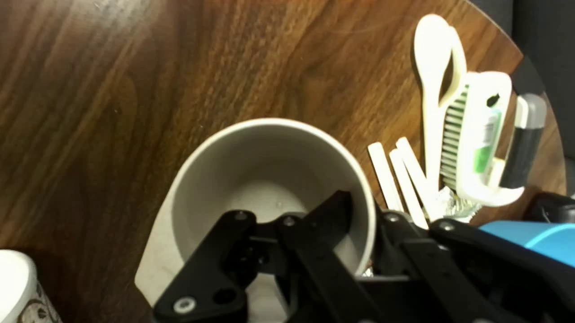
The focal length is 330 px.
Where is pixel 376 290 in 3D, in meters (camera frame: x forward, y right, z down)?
(0.090, 0.023, 0.034)

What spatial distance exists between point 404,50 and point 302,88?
0.086 meters

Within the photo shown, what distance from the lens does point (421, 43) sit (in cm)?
24.8

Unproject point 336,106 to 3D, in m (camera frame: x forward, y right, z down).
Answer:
(0.241, 0.034, -0.042)

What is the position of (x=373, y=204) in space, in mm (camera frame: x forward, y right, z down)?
(140, 36, 17)

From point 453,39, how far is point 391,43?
0.054 metres

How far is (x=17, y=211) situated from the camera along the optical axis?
0.187 metres

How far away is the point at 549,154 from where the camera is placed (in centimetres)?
36.1

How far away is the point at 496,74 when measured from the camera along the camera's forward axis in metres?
0.255

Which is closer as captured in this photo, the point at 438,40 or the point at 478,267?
the point at 478,267

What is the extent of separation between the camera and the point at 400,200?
0.941 ft

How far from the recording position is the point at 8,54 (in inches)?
6.40

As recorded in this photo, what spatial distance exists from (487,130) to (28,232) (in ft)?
1.080

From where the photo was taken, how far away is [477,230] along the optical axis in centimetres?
11.9

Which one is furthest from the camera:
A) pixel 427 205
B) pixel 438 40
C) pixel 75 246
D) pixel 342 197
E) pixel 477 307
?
pixel 427 205

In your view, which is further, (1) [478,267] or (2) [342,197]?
(2) [342,197]

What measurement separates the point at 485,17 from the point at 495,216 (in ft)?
0.677

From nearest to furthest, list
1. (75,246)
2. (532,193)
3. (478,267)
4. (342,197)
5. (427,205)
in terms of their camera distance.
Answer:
(478,267), (342,197), (75,246), (427,205), (532,193)

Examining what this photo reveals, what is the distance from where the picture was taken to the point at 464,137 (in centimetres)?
27.0

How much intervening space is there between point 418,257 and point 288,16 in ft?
0.550

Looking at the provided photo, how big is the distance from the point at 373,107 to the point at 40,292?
0.241 metres

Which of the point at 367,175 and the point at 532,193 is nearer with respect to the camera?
the point at 367,175

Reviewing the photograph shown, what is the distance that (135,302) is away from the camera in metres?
0.235
